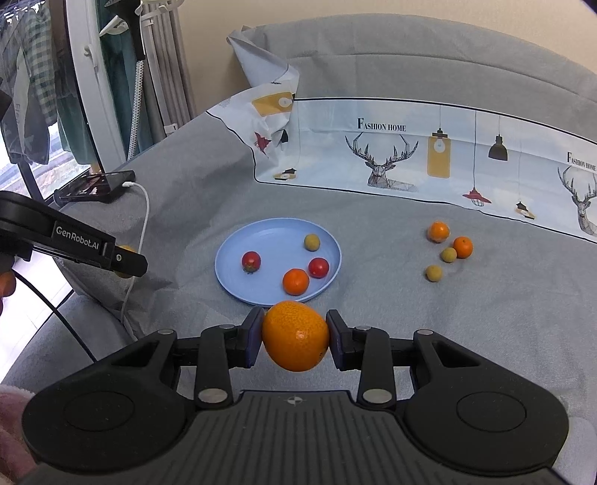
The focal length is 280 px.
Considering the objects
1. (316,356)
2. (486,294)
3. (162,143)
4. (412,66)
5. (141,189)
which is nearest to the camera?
(316,356)

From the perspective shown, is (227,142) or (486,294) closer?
(486,294)

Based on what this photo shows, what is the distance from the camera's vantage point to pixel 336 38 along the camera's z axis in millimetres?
566

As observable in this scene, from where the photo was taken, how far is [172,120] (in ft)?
2.707

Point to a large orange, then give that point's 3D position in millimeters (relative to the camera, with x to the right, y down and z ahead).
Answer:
(295,336), at (0, 37, 114)

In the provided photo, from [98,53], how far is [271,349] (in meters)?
1.191

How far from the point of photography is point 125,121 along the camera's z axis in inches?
32.44

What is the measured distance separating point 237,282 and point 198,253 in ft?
0.352

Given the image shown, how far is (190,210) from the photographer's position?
0.471 meters

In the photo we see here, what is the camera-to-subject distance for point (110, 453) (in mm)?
32

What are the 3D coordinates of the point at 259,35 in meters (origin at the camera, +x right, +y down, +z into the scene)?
(-0.106, -0.623, 0.629)

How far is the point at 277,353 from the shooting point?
116mm

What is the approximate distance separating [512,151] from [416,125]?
26.6 centimetres

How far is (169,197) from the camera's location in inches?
16.72

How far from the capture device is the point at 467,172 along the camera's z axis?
589 millimetres

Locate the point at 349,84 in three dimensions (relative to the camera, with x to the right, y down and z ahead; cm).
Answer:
(13.6, -42.4, 61.4)

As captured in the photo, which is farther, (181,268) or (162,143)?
(162,143)

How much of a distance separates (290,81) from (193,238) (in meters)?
0.460
